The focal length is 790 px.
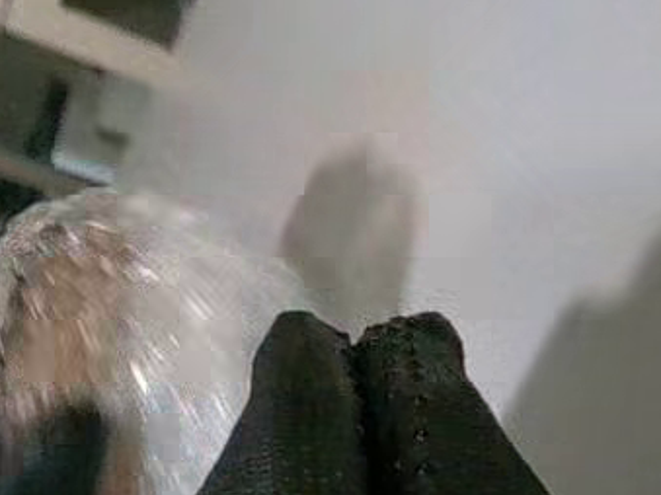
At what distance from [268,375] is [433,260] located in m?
0.125

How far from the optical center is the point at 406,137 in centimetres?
23.8

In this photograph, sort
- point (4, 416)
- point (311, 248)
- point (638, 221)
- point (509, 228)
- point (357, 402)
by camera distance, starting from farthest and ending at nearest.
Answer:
point (311, 248)
point (4, 416)
point (509, 228)
point (638, 221)
point (357, 402)

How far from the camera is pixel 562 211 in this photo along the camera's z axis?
159 millimetres

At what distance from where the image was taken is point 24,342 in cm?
22.0

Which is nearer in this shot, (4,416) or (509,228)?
(509,228)

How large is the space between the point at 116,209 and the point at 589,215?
0.134m

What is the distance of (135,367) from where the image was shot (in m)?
0.203

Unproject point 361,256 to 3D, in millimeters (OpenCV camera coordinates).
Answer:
(9, 3, 239)

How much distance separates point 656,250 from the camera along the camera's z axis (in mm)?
133

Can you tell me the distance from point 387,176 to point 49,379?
11.3 cm

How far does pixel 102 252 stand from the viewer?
219mm

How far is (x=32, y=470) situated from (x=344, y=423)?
0.147 m

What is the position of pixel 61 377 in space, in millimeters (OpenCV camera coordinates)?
(-73, 35, 211)

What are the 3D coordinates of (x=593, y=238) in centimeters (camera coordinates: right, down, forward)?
(4.8, -0.2, 14.8)

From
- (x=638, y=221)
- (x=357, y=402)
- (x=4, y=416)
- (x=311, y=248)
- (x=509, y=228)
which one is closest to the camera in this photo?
(x=357, y=402)

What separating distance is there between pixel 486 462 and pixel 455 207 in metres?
0.136

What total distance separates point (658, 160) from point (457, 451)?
0.300 ft

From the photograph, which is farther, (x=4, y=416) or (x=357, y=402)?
(x=4, y=416)

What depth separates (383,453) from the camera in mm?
71

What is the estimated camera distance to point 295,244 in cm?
29.9

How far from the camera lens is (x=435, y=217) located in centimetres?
20.6
